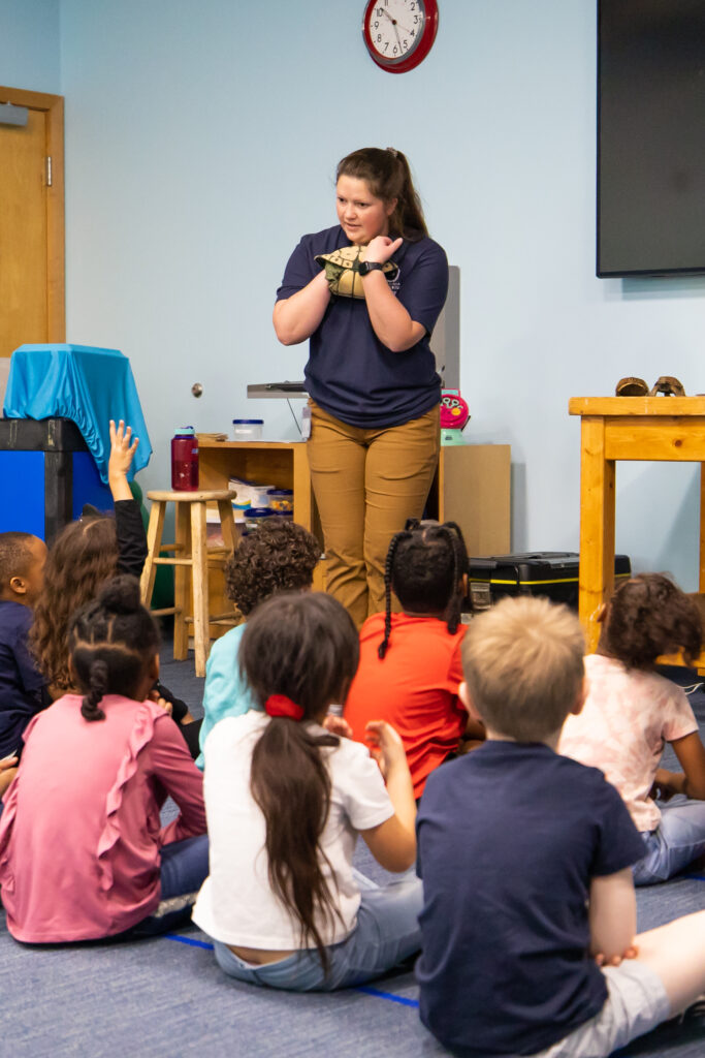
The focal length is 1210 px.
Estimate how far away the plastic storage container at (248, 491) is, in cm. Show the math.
Edge pixels: (228, 482), (274, 490)
Actual span ~ 15.8 cm
Apparent span = sqrt((274 - 228)**2 + (490 - 482)**2) = 47 px
Depth = focal length * actual span / apparent span = 1210 * 15.8 / 47 = 406.8 cm
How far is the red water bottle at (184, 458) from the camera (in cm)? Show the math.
Edge pixels: (184, 427), (184, 491)
Actual span ~ 21.7 cm
Apparent span = 491 - 427 = 64 px
Depth = focal length * actual span / apparent span = 1210 * 21.7 / 64 = 410.3 cm
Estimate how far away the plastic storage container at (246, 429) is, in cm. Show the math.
Edge pixels: (232, 429), (263, 429)
Actual span ~ 10.7 cm
Apparent span = 263 - 232 = 31 px
Depth = focal length * actual span / apparent span = 1210 * 10.7 / 31 = 417.6 cm
